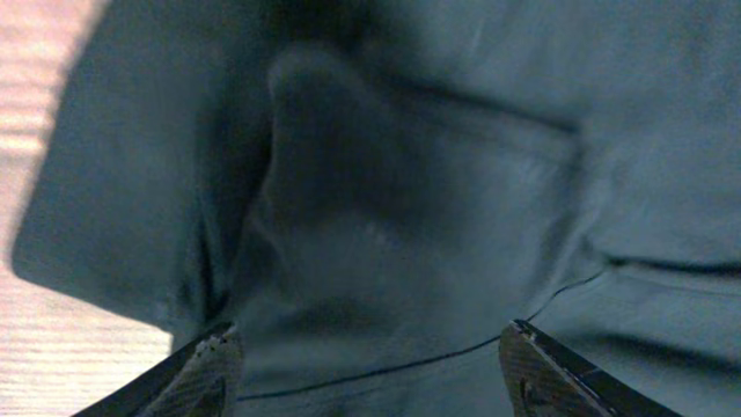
(1) Robot, how far forward along the gripper's pointing direction is the fabric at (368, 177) from your fingertips in cm? No need to be exact. Just the number.
Solution: 9
(2) With a tolerance of 2 cm, is the gripper pointed at the fabric? Yes or no?
Solution: Yes
